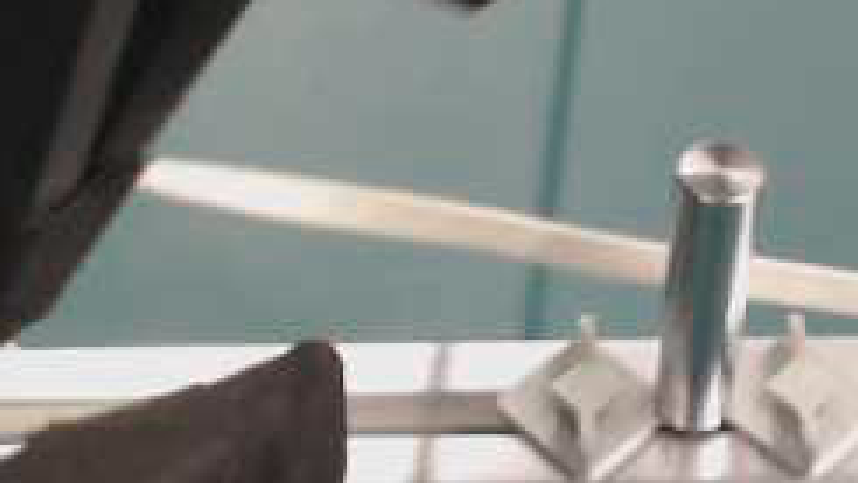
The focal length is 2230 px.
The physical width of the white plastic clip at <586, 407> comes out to 20 millimetres.
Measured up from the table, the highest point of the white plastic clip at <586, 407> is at 34 millimetres.
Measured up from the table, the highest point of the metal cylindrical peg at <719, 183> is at 82 millimetres.
